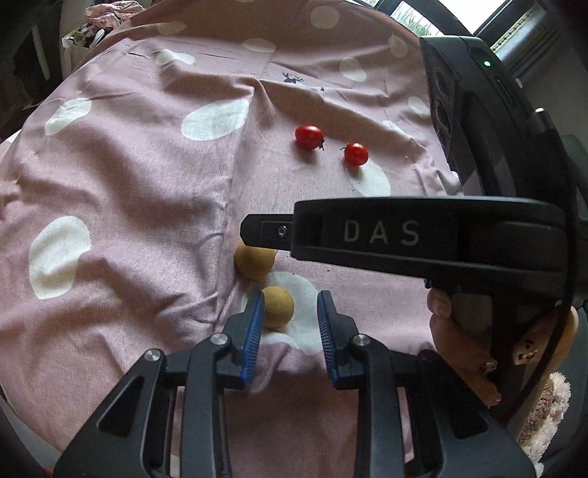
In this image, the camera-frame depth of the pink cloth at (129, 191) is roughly 12.7 centimeters.
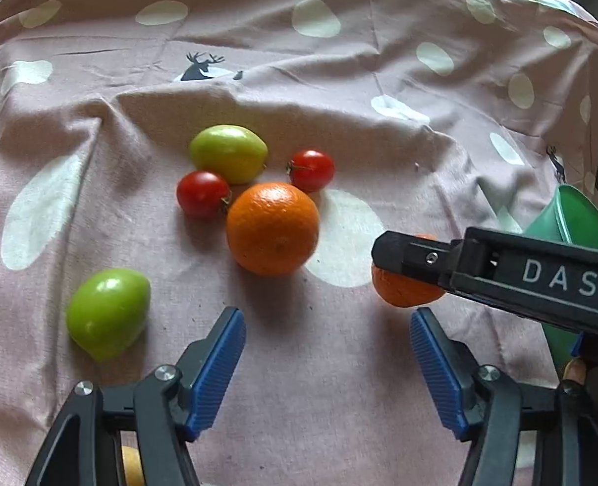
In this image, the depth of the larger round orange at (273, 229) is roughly 13.2 centimeters.
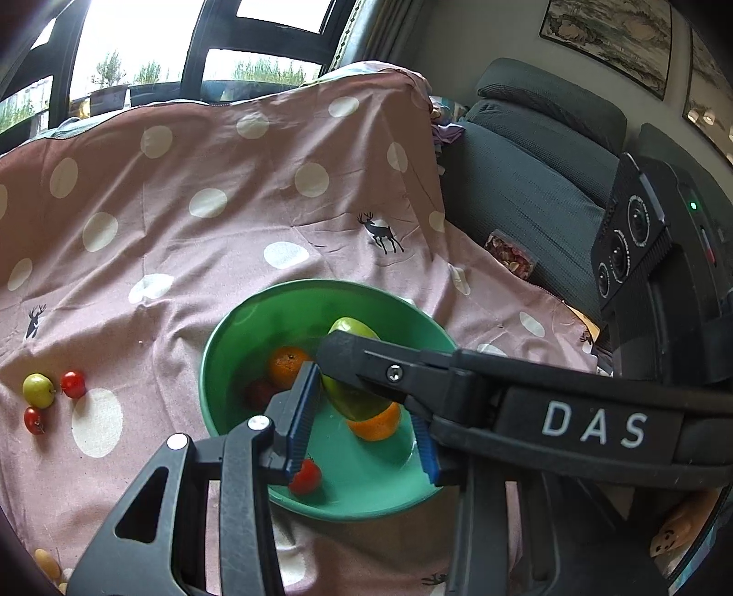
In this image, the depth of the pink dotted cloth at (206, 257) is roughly 33.5 centimeters.
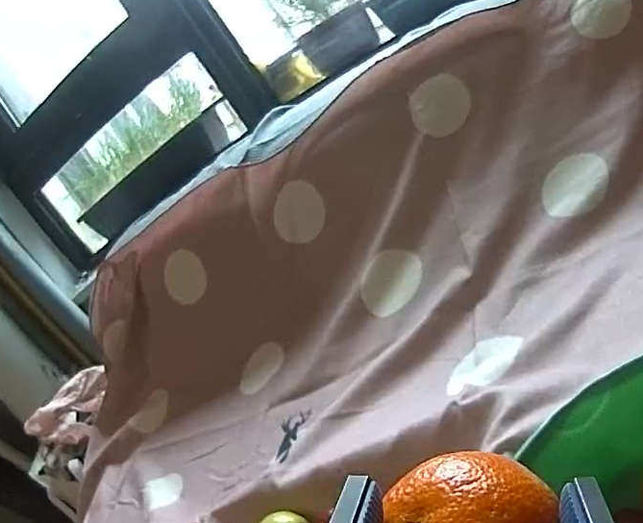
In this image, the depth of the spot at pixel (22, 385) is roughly 121.6 centimeters.
